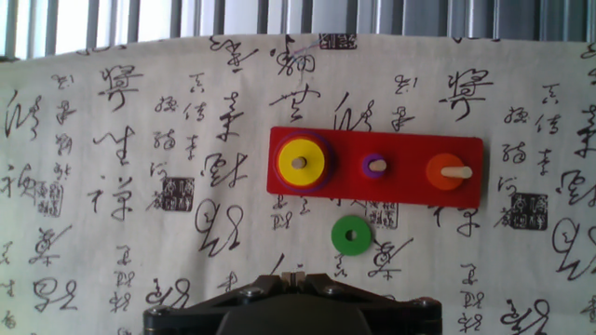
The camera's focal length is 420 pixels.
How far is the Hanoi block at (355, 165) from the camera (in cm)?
35.1
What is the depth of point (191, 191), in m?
0.380
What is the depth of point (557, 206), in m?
0.357
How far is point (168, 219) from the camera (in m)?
0.381
